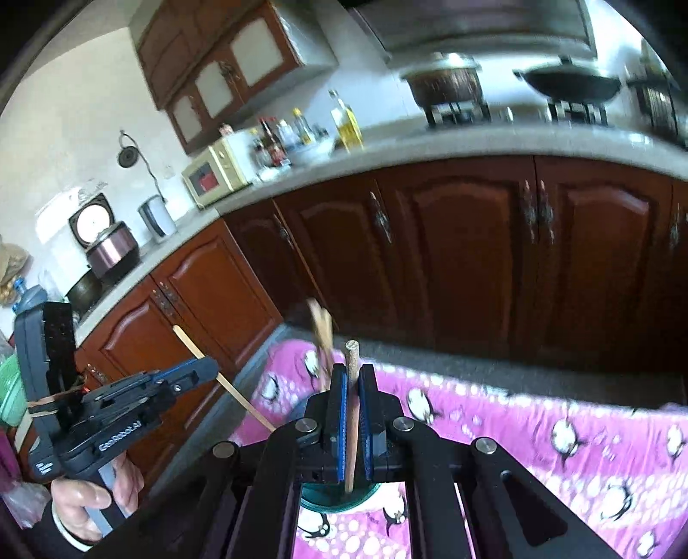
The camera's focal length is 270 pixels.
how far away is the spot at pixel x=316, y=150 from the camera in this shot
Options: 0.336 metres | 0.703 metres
0.703 metres

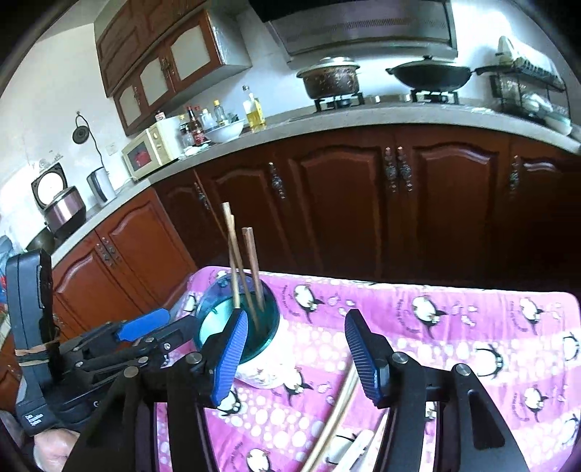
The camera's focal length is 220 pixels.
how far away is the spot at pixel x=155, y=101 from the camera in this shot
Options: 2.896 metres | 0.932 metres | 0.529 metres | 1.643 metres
0.932 metres

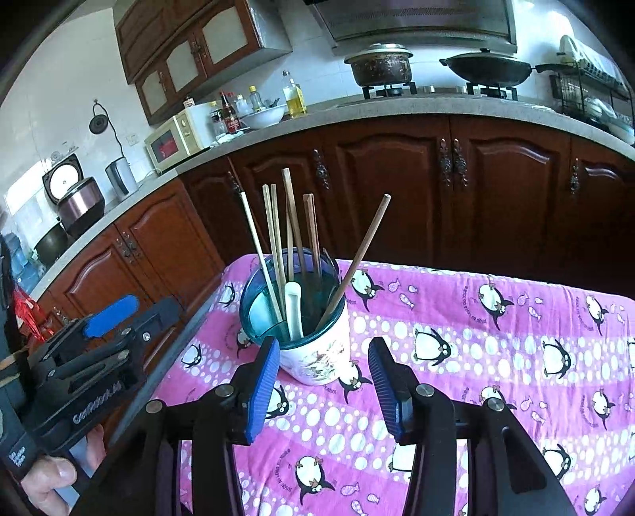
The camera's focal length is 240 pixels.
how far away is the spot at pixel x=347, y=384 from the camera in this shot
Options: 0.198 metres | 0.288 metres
0.288 metres

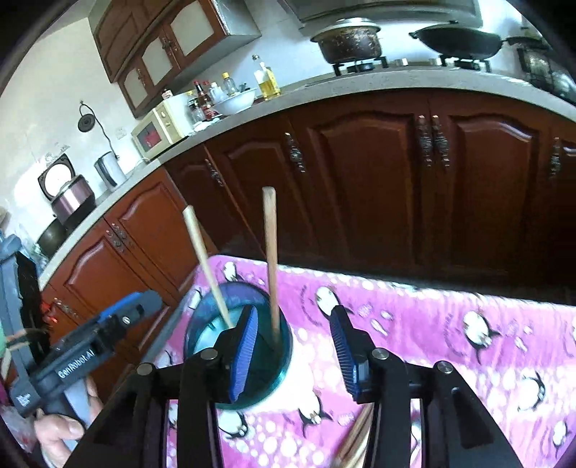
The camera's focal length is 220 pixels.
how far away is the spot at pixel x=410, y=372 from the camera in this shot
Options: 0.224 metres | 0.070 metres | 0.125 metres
0.070 metres

